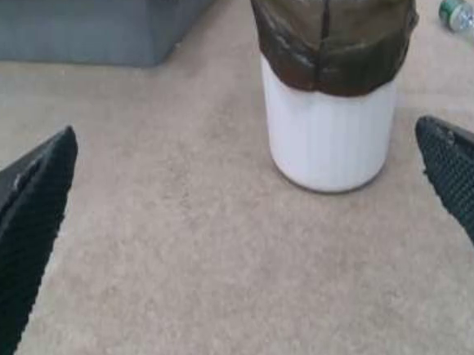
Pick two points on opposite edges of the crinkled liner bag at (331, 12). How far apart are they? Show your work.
True size ≈ 21.2 cm
Edges: (256, 22), (414, 2)
Apparent size = √((414 − 256)² + (22 − 2)²) = 159 px
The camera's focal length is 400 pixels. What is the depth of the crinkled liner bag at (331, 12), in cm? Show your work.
Distance = focal length × true size / apparent size = 400 × 21.2 / 159 = 53.3 cm
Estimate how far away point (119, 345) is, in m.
0.467
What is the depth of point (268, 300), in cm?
48.3
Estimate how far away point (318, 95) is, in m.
0.556
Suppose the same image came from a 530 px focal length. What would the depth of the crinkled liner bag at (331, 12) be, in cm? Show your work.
Distance = focal length × true size / apparent size = 530 × 21.2 / 159 = 70.7 cm
